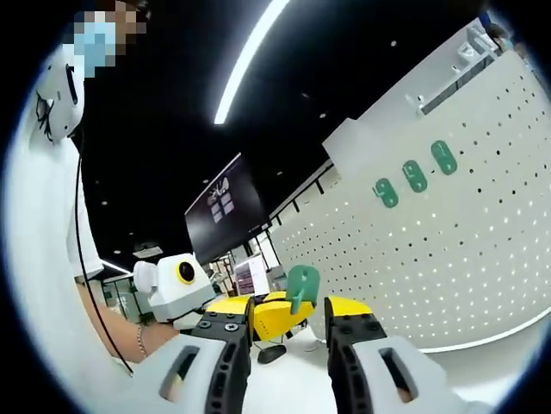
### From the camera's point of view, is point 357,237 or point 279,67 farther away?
point 279,67

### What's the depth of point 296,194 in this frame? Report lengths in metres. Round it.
4.6 meters

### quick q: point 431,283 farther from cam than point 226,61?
no

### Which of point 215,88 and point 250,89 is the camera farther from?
point 250,89

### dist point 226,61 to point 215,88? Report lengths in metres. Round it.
0.4 meters

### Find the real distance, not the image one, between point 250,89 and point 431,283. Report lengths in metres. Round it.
2.4 meters

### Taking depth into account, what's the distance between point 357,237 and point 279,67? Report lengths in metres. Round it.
2.3 meters

